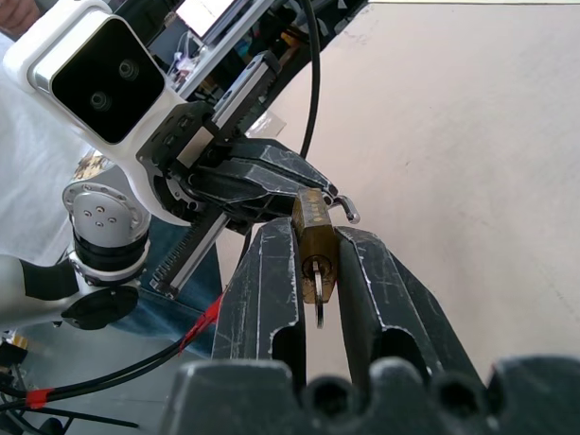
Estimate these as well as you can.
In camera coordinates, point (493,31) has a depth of 33.0 centimetres.
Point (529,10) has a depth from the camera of 31.2 centimetres.
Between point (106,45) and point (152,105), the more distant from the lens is point (152,105).
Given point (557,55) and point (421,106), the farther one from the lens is point (421,106).
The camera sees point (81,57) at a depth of 13.4 centimetres.
